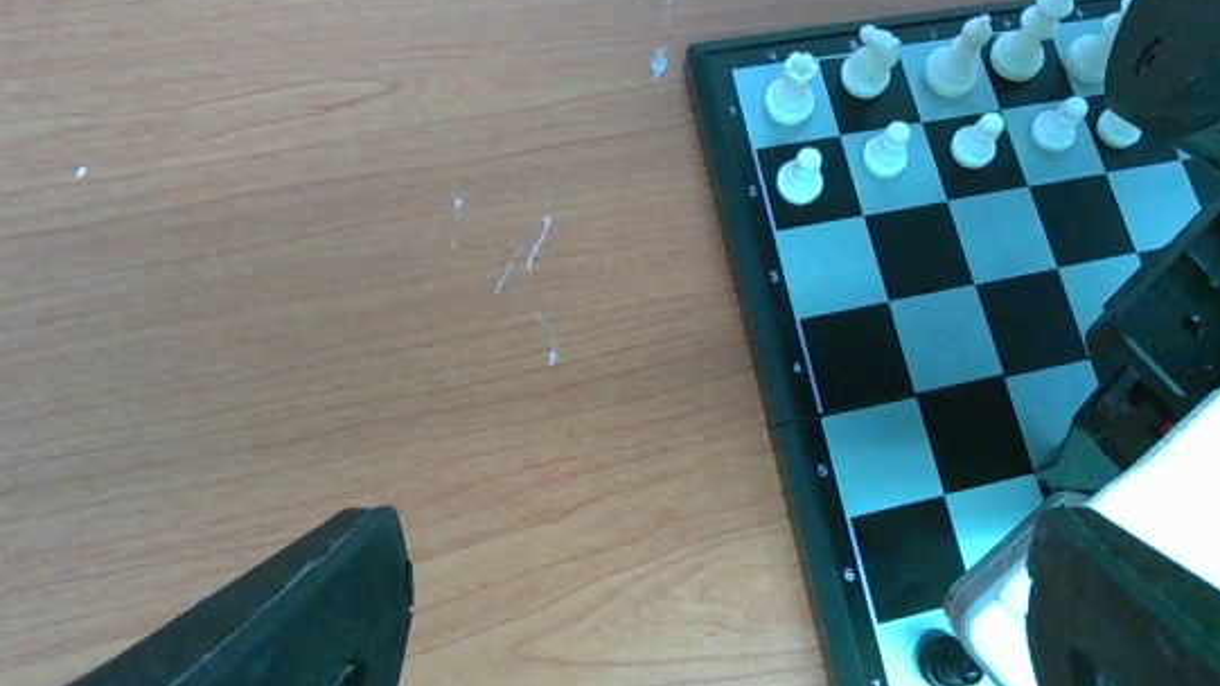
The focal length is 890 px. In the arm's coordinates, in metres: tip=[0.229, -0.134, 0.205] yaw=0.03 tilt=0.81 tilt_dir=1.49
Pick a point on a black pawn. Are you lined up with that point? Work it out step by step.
Black pawn: pixel (950, 669)
Spot straight below the gripper: (648, 579)
Offset right in the picture ≈ 0.087 m
Offset up in the picture ≈ -0.025 m
Picture right, in the arm's axes = (cos(yaw), sin(yaw)) = (cos(0.03), sin(0.03)) = (1.000, 0.030)
Picture up, in the arm's axes = (-sin(yaw), cos(yaw)) = (-0.030, 1.000)
Move = offset right · picture right + offset up · picture up = 0.087 · (1.000, 0.030) + (-0.025) · (-0.030, 1.000) = (0.088, -0.022) m
Target = tip + move = (0.229, -0.134) + (0.088, -0.022) = (0.317, -0.156) m
Length of the move = √(0.088² + (-0.022)²) = 0.091 m
Lined up (within 0.02 m)? 0.091 ≥ 0.02, so no
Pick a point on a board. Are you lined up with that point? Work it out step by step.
Board: pixel (918, 305)
Spot straight below the gripper: (648, 579)
Offset right in the picture ≈ 0.088 m
Offset up in the picture ≈ 0.086 m
Picture right, in the arm's axes = (cos(yaw), sin(yaw)) = (cos(0.03), sin(0.03)) = (1.000, 0.030)
Picture up, in the arm's axes = (-sin(yaw), cos(yaw)) = (-0.030, 1.000)
Move = offset right · picture right + offset up · picture up = 0.088 · (1.000, 0.030) + 0.086 · (-0.030, 1.000) = (0.085, 0.089) m
Target = tip + move = (0.229, -0.134) + (0.085, 0.089) = (0.314, -0.045) m
Length of the move = √(0.085² + 0.089²) = 0.123 m
Lined up (within 0.02 m)? 0.123 ≥ 0.02, so no
